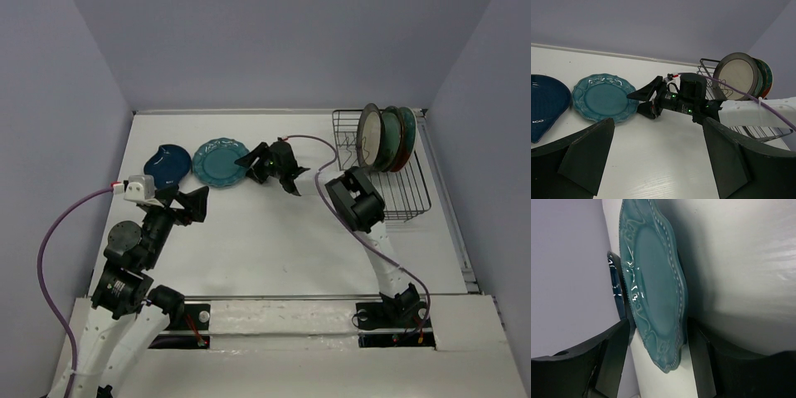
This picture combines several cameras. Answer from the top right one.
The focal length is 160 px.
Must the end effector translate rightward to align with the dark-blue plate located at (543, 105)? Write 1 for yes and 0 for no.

0

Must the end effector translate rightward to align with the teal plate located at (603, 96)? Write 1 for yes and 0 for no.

0

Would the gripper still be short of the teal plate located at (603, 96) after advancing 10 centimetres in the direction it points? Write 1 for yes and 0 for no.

1

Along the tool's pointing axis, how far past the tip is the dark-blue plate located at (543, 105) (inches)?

About 6.9 inches along the axis.

